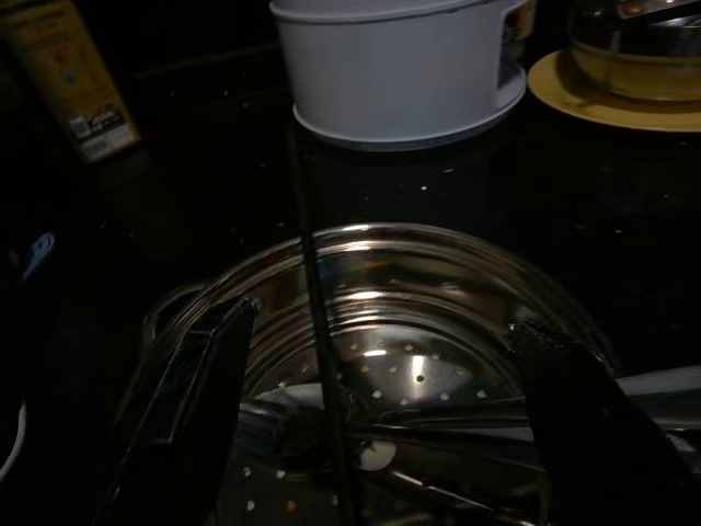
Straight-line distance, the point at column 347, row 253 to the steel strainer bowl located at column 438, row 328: 0.06 m.
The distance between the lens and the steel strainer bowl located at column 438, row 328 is 0.22 m.
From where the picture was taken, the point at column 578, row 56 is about 0.40 m away.
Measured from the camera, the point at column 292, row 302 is 0.24 m away.
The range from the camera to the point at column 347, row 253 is 0.24 m.
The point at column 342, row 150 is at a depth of 0.43 m.
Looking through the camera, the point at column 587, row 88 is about 0.44 m away.
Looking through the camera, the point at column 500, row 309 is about 0.21 m away.
